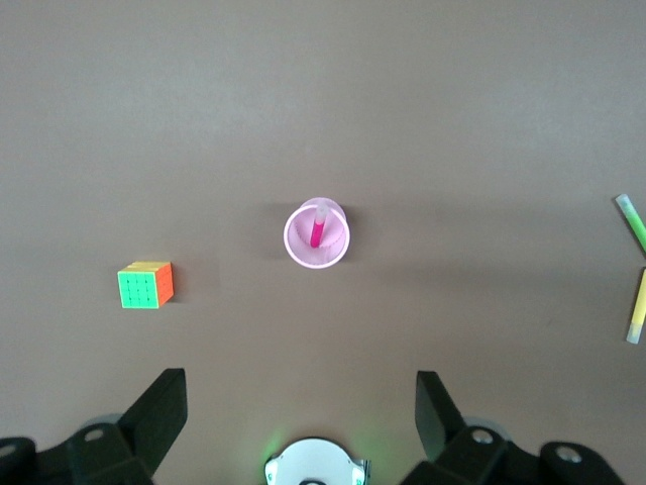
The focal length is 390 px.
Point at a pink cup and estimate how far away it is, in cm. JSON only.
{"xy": [295, 245], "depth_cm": 57.8}
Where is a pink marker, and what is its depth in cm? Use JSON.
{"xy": [321, 209], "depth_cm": 55.5}
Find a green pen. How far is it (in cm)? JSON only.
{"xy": [622, 201], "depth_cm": 60.2}
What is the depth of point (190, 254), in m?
0.656
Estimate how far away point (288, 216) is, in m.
0.635
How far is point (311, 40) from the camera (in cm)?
56.9
